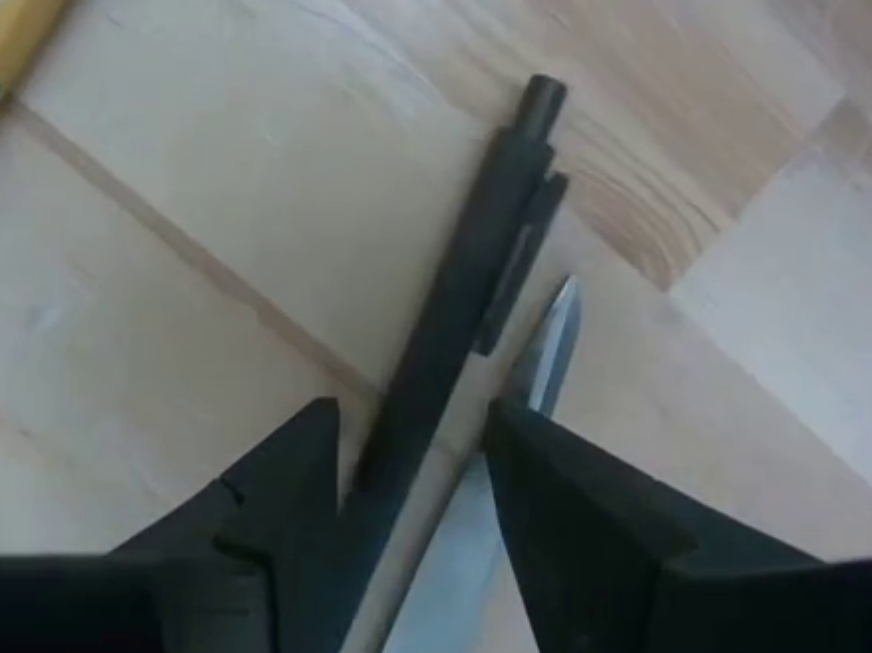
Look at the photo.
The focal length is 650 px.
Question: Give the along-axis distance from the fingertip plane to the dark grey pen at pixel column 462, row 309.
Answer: 0.6 centimeters.

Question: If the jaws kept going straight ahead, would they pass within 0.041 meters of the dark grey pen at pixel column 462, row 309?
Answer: Yes.

